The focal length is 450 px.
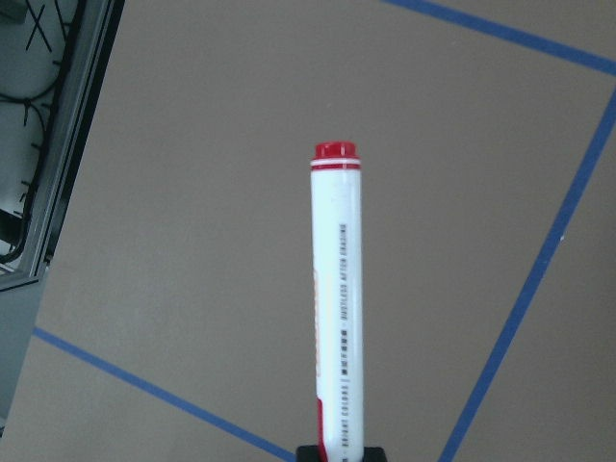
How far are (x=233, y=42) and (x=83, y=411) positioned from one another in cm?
38.7

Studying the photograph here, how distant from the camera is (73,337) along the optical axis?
44.4cm

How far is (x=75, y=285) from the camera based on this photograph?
0.44 m

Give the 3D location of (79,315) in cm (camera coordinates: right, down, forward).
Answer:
(-22.5, 8.1, 44.0)

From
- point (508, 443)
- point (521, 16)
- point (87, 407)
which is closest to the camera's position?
point (521, 16)

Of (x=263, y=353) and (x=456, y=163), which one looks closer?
(x=456, y=163)

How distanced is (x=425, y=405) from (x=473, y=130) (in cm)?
23.2

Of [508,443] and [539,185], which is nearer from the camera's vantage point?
[539,185]

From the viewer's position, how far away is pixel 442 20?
1.141 feet

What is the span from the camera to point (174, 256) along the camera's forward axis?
0.41 meters

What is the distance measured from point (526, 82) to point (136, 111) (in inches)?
12.98

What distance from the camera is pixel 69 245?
17.09 inches

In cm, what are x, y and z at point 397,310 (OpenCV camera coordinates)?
(7.6, 6.6, 37.7)

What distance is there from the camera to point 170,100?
398mm

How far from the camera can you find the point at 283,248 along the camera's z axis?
1.286 feet

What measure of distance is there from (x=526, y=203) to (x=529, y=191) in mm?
10

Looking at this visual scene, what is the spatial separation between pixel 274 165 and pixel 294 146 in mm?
23

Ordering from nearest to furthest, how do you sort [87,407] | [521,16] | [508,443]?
[521,16], [508,443], [87,407]

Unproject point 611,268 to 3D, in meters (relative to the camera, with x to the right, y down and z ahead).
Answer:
(0.233, 0.027, 0.342)

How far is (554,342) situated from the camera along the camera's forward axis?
1.166 feet

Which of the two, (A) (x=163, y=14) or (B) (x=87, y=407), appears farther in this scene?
(B) (x=87, y=407)

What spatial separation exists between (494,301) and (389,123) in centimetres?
16.7

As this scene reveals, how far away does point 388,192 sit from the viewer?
36.9cm
